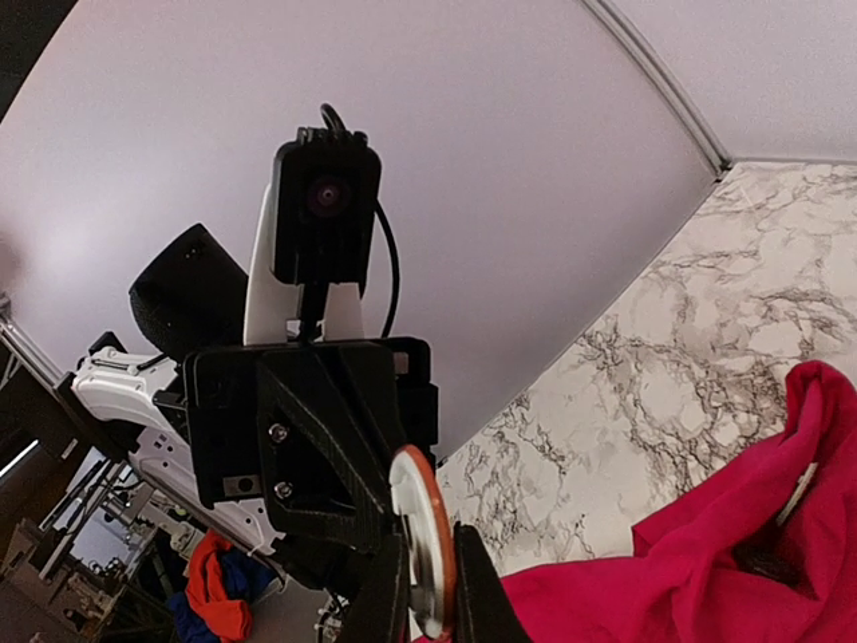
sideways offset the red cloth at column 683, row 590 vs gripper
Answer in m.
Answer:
0.118 m right
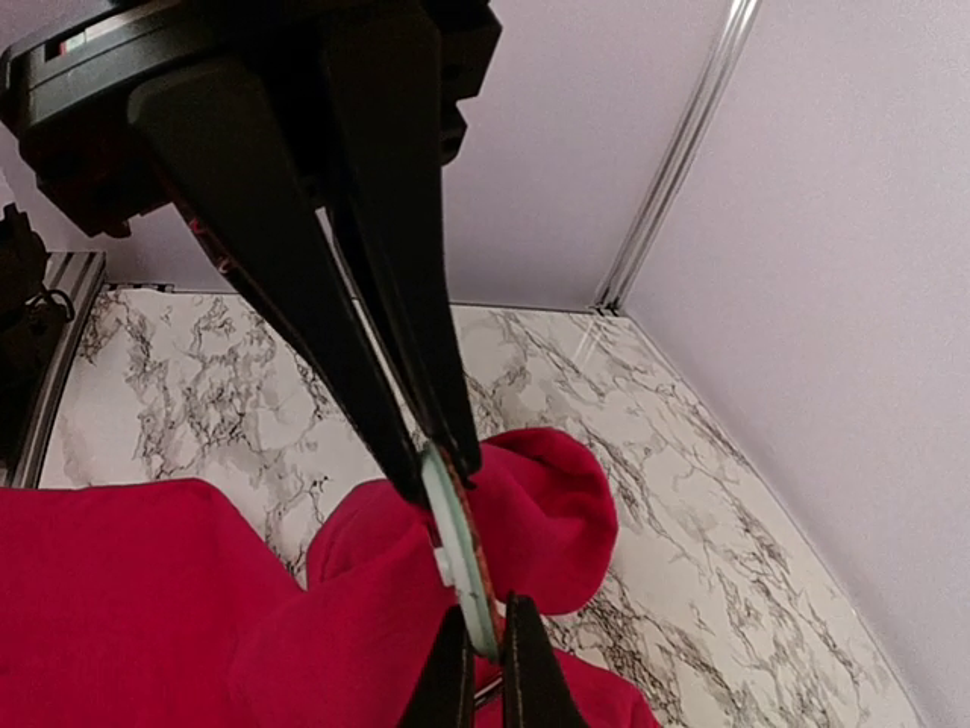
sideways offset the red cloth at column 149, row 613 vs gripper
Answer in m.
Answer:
0.195 m left
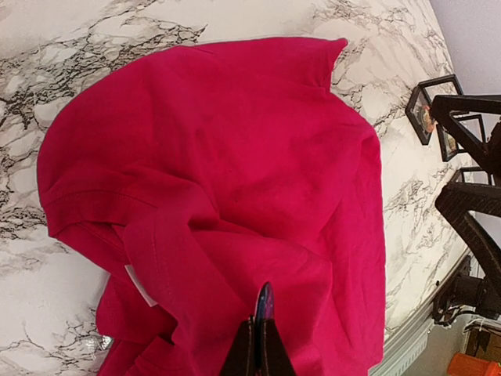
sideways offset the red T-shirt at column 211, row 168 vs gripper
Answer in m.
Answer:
0.033 m left
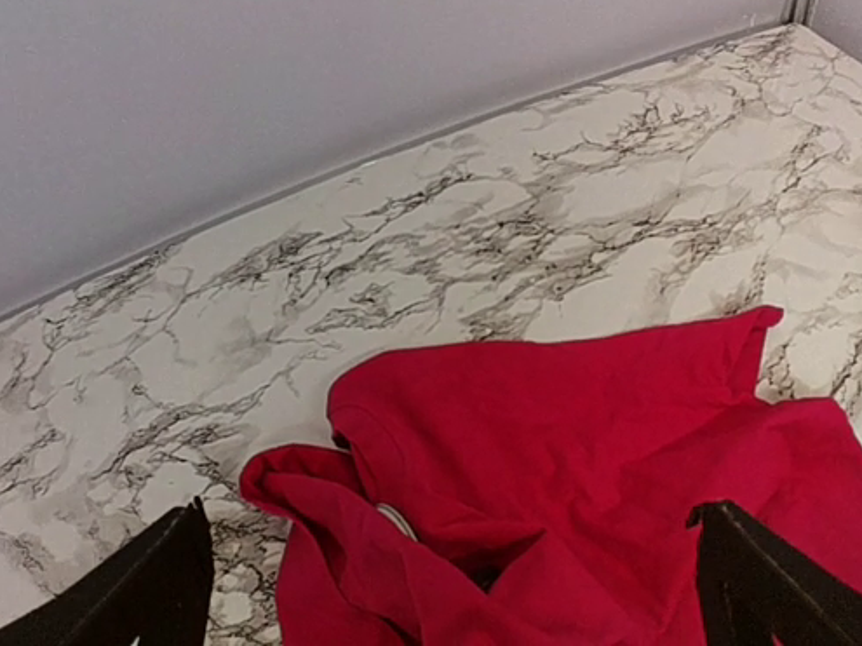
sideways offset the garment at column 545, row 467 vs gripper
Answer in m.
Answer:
0.058 m right
